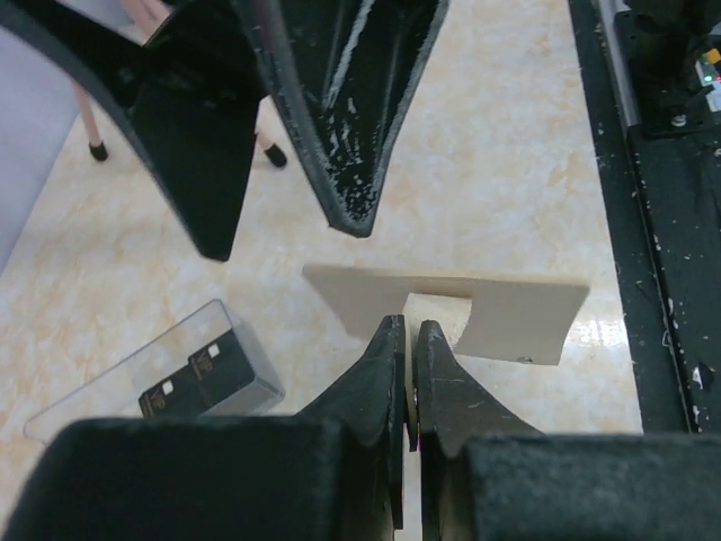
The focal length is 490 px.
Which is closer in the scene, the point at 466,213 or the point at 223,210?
the point at 223,210

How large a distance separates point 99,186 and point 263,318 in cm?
33.0

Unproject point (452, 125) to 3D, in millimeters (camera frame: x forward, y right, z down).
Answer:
(560, 108, -169)

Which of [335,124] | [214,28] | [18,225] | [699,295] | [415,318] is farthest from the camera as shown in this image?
[18,225]

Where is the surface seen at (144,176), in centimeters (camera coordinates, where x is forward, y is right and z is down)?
(65.7, -27.6, -12.1)

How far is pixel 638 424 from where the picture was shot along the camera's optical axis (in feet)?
1.199

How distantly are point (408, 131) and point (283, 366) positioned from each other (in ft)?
0.998

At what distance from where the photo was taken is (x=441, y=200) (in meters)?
0.517

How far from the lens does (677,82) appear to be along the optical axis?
0.486m

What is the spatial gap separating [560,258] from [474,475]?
1.490ft

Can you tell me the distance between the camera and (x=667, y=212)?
436 mm

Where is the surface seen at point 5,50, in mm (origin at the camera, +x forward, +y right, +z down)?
(672, -454, -283)

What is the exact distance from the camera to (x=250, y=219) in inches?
22.59

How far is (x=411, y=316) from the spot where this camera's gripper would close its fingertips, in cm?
1.6

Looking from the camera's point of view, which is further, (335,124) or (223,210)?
(223,210)

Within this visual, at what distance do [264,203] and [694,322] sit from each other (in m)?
0.457

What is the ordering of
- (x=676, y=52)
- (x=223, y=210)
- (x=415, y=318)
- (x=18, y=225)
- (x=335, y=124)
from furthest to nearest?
(x=18, y=225) → (x=676, y=52) → (x=223, y=210) → (x=415, y=318) → (x=335, y=124)

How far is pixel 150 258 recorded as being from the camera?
1.921ft

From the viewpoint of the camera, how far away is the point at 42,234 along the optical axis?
2.143 feet

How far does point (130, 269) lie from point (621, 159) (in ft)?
1.829

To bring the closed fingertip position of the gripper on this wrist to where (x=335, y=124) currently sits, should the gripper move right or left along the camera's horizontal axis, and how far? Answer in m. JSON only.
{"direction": "left", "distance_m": 0.022}

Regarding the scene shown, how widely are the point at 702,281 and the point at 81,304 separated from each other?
2.104ft

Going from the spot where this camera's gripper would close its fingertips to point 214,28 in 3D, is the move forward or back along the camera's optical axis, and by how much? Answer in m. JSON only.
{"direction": "forward", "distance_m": 0.039}

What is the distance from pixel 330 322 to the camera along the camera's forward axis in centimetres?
48.4

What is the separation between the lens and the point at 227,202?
215 mm

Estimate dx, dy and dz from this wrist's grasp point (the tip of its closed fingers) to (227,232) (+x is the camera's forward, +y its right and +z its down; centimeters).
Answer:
(6.5, -7.2, -3.5)
